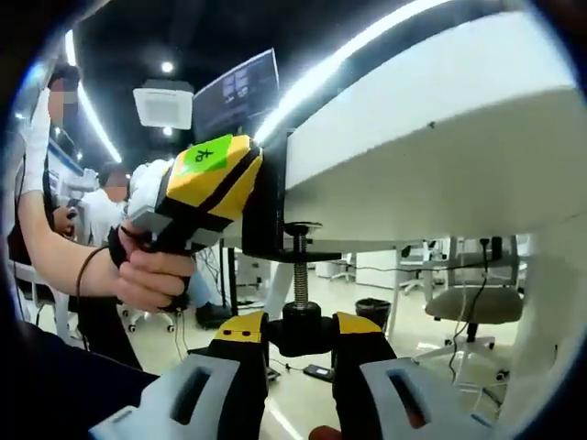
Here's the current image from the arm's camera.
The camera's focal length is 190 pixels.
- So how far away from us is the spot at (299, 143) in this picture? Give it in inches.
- About 2.7 in.
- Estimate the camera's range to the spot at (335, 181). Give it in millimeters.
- About 63 mm.
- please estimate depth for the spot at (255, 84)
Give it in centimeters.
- About 71.1 cm.
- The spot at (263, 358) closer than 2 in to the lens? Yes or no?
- No.
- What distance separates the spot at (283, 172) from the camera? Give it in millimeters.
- About 75 mm.
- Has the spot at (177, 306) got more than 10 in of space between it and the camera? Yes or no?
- No.
